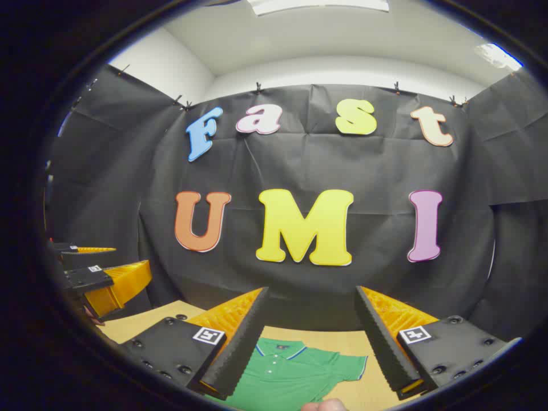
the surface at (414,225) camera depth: 517 millimeters.
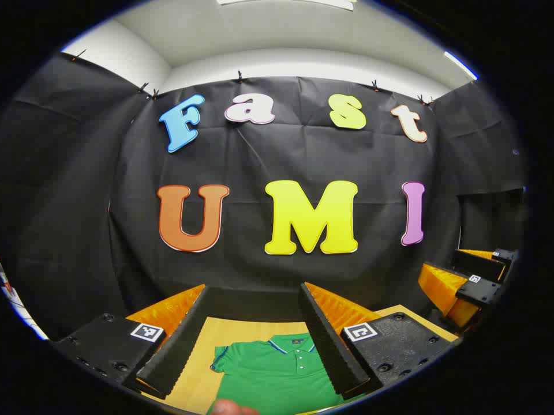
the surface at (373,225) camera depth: 632 millimeters.
